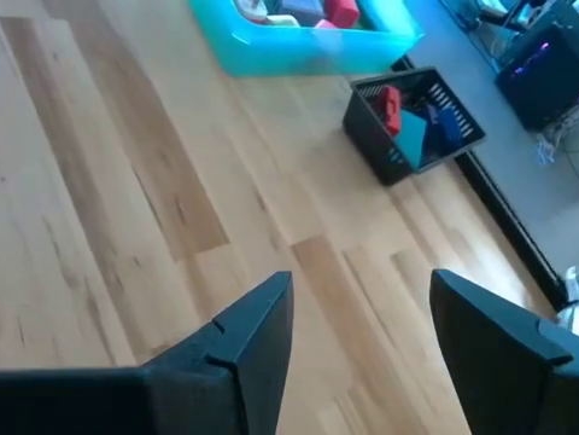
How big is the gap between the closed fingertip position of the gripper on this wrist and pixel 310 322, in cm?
20.2

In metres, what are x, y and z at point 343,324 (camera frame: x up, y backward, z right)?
(-0.086, -0.310, 0.044)

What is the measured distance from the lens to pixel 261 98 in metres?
0.395

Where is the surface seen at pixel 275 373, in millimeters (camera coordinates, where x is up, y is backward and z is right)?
(-33, -84, -3)

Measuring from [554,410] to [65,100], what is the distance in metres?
0.348

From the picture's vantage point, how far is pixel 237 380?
60 mm

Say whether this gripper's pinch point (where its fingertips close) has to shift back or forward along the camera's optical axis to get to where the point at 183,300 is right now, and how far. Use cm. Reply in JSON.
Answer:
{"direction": "forward", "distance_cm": 16.5}

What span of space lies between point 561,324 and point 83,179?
1.517 feet

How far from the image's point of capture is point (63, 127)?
298 mm

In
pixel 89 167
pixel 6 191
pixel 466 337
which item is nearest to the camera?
pixel 466 337

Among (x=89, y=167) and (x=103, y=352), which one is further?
(x=89, y=167)

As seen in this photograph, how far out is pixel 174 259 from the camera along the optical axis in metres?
0.283

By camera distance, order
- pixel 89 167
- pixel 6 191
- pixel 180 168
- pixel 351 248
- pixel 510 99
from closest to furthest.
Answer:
pixel 6 191 → pixel 89 167 → pixel 180 168 → pixel 351 248 → pixel 510 99

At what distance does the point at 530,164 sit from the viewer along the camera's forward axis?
7.700 feet

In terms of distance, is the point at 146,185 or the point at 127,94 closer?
the point at 146,185

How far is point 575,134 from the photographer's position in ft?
8.623

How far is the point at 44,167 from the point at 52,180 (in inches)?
0.45

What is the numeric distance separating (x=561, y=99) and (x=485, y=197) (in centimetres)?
261.1

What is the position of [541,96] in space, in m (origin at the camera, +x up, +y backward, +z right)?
(0.834, -2.491, 1.724)

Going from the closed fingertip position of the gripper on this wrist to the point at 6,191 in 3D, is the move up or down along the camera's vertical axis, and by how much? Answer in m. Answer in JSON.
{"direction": "up", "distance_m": 0.035}

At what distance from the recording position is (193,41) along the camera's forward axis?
1.288 feet

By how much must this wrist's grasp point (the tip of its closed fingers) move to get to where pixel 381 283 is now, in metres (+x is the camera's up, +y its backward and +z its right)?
(-0.040, -0.237, 0.061)

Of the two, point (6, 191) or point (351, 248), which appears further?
point (351, 248)

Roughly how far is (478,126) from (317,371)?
0.335 m

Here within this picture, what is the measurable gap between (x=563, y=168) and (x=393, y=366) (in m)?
2.911

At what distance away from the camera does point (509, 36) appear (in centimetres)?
288.0

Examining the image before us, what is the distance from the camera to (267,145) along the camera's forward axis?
0.368 meters
